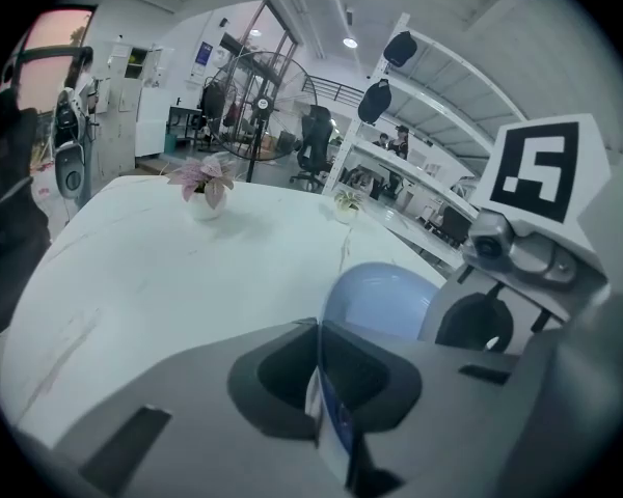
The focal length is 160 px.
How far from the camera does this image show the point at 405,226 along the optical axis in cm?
102.2

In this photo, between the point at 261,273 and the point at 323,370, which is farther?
the point at 261,273

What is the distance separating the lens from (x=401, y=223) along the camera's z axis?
1.051 metres

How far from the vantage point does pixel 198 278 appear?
132 mm

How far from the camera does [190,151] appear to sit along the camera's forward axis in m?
2.155

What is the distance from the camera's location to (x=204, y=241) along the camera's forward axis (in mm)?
170

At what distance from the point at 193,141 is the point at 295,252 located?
395.9cm

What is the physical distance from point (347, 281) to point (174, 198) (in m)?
0.301

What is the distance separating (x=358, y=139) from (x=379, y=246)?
748 mm

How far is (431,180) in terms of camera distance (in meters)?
0.751

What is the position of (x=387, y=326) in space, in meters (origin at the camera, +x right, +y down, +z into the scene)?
(0.089, 0.092, 0.161)

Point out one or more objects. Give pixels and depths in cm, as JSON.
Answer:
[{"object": "plate", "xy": [385, 295], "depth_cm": 19.3}]

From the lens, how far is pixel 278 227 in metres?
0.252

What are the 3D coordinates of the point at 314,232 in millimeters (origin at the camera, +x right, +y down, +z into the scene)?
(5, -29, 280)

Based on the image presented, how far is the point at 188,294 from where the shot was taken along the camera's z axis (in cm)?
11.6

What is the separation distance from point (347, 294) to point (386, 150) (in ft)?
3.034

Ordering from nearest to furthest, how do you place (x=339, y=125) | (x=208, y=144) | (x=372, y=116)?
(x=372, y=116) < (x=208, y=144) < (x=339, y=125)

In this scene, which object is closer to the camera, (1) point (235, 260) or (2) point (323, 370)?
(2) point (323, 370)
